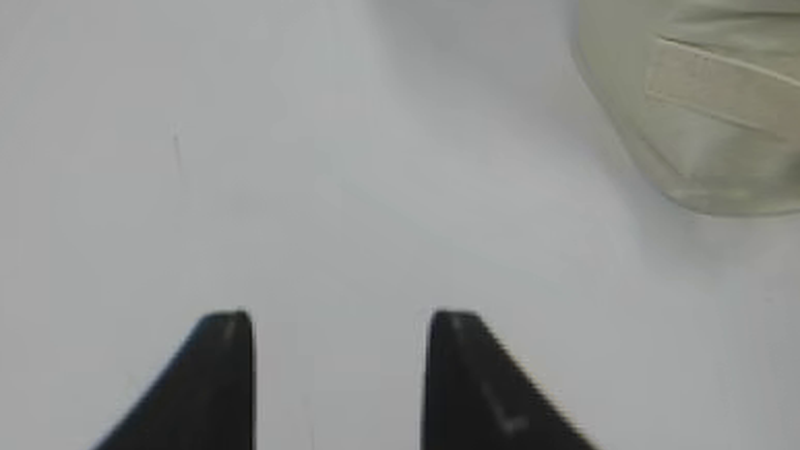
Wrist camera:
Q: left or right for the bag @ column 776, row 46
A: right
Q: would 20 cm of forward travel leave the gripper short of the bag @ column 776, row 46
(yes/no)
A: yes
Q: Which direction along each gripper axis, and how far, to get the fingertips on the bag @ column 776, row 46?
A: 17.3 cm to the right / 4.3 cm down / 27.7 cm forward
